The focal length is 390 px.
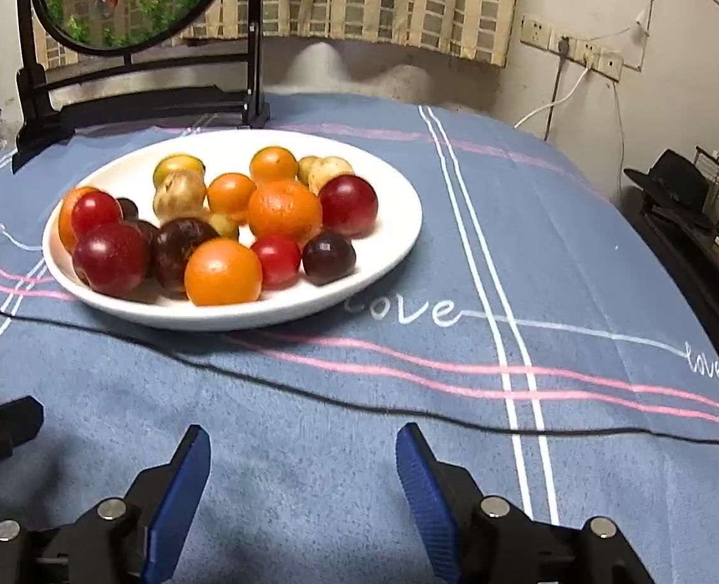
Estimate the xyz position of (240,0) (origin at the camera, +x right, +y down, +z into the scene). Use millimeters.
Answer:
(-246, -707, 706)

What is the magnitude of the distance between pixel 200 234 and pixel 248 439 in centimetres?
10.7

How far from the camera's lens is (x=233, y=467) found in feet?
0.441

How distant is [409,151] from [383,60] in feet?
2.435

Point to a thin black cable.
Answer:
(331, 401)

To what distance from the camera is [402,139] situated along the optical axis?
0.421m

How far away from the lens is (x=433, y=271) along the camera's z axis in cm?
24.3

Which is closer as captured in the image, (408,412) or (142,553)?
(142,553)

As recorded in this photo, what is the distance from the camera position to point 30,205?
279mm

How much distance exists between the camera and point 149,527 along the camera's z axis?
0.195 ft

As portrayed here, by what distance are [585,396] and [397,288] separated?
123 mm

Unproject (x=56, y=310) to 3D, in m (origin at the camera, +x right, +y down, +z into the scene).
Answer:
(-0.179, 0.007, 0.181)

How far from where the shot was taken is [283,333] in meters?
0.189

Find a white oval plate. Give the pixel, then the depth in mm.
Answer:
(394, 205), 273 mm

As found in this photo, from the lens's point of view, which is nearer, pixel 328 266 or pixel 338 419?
pixel 338 419

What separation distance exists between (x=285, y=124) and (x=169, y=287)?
33.7 cm

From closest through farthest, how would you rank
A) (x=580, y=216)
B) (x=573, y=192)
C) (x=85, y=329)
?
(x=85, y=329) < (x=580, y=216) < (x=573, y=192)

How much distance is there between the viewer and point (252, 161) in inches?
11.47

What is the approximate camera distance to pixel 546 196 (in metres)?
0.354
